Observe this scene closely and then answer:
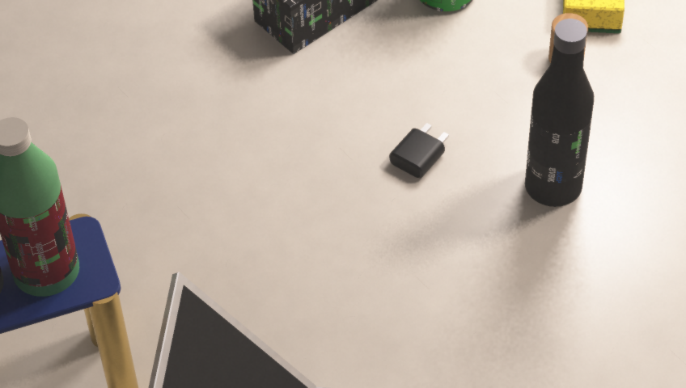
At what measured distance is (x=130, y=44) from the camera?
6.489ft

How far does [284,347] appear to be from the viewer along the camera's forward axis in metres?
1.722

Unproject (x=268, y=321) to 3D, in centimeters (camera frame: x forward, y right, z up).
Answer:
(174.1, -7.4, -12.5)

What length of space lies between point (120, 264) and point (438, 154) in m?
0.349

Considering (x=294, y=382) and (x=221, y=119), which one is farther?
(x=221, y=119)

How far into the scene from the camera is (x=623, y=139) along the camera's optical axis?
187.5cm

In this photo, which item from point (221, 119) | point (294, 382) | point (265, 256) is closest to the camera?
point (294, 382)

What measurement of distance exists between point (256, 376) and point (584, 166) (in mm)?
423

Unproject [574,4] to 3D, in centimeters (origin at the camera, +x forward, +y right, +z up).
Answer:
(194.6, 25.5, 20.8)

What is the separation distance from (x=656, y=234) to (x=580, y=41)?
25.2 centimetres

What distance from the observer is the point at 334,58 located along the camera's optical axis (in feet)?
6.421

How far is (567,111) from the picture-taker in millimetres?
1709

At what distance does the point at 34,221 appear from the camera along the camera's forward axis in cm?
146.5

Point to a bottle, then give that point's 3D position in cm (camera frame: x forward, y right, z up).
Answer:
(561, 121), at (171.7, 21.1, 7.0)

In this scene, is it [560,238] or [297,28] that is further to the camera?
[297,28]

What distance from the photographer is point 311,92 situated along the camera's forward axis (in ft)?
6.321

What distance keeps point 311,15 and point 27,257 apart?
55.4 cm

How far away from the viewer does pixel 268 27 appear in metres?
1.974
